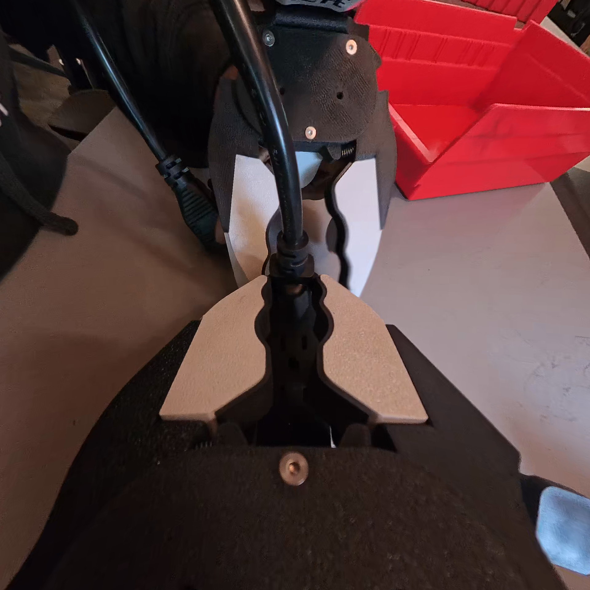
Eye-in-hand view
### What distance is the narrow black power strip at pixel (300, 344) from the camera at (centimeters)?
14.4

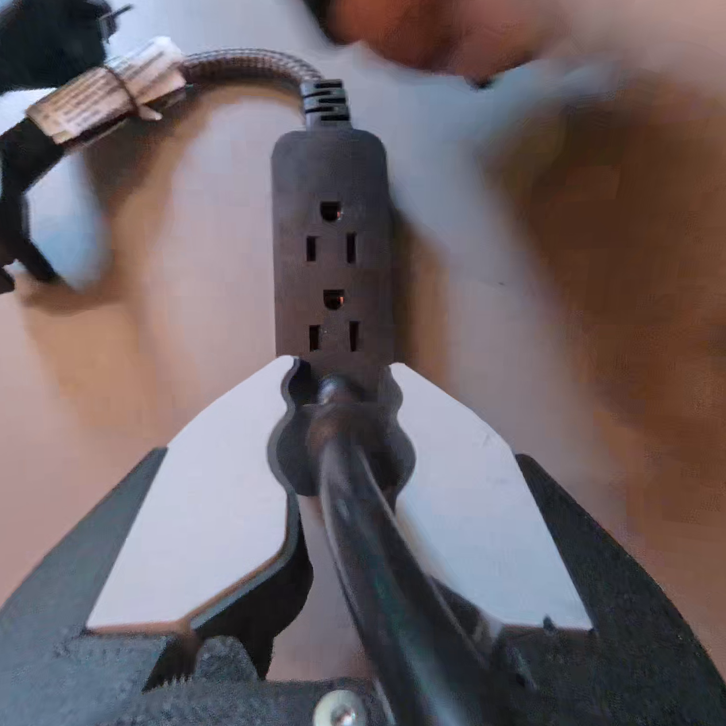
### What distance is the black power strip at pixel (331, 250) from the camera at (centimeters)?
15.3

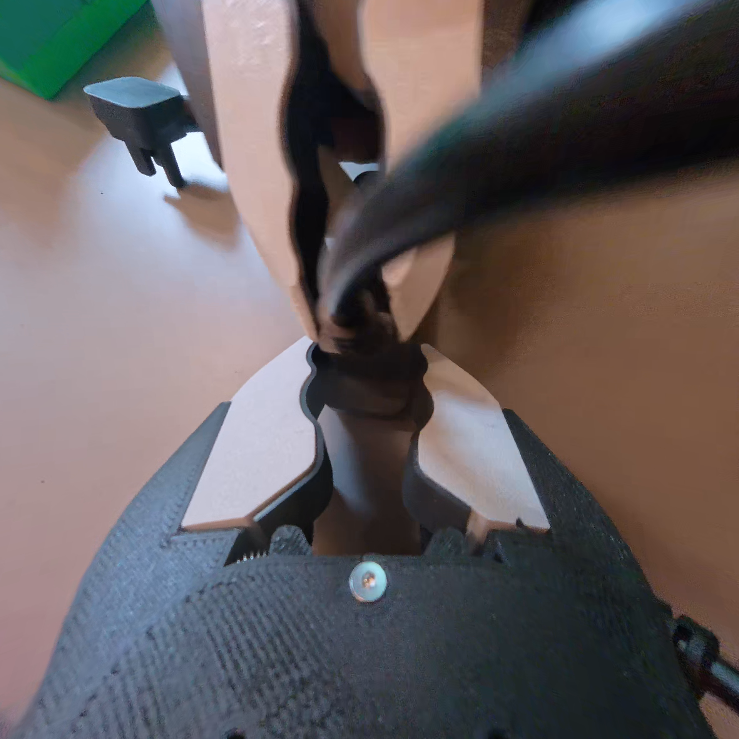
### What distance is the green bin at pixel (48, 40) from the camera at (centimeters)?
18.4

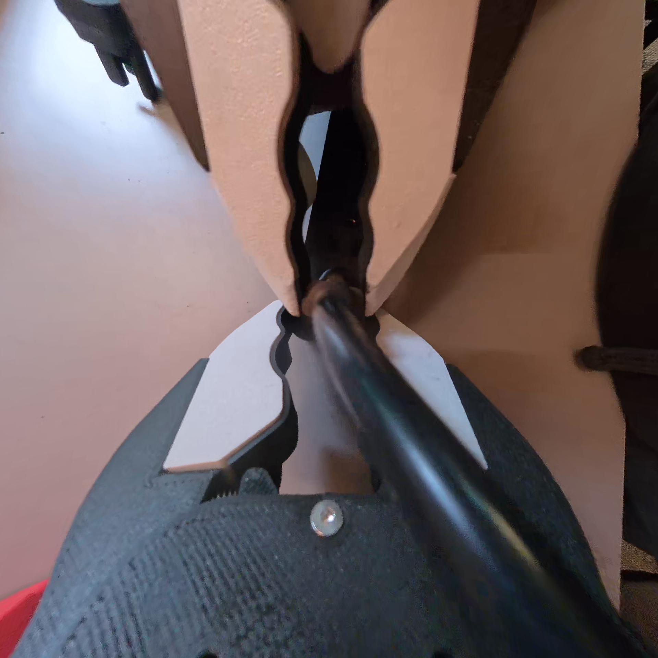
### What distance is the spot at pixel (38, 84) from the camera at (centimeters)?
16.0

